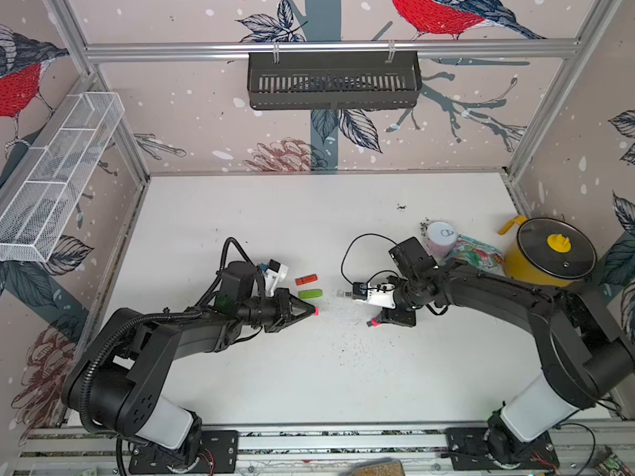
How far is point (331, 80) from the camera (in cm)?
106.0
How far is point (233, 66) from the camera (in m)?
1.006
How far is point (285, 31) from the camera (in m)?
0.946
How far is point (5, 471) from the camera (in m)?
0.713
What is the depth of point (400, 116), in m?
1.139
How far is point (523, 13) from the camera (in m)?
0.906
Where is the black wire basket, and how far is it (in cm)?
(340, 79), 107.7 cm
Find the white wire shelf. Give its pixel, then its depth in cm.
(60, 162), 82.6 cm
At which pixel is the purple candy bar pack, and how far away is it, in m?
(612, 469), 0.710 m
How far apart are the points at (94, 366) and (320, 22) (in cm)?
84.1
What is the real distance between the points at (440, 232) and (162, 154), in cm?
86.3
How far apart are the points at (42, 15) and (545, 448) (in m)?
1.358
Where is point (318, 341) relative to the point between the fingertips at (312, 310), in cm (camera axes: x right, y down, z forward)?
1.4, 8.0, 3.3
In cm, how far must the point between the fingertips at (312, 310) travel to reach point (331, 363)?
12.7
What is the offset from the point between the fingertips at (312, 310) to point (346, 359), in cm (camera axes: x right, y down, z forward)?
7.4, 11.1, 0.6
